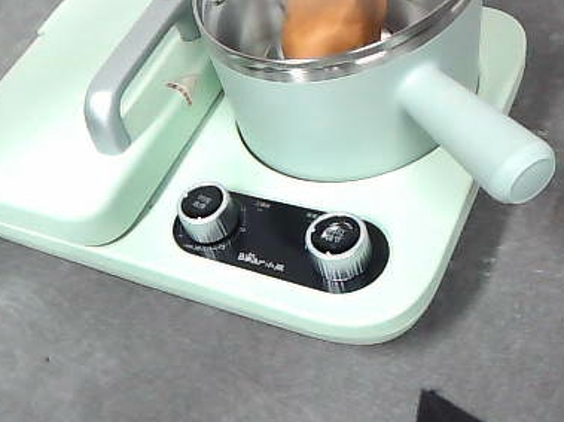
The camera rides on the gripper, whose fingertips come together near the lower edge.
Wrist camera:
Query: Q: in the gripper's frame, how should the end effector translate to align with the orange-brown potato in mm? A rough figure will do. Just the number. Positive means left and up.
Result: [-71, +65]
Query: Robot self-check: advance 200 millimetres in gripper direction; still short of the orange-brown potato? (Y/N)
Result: Y
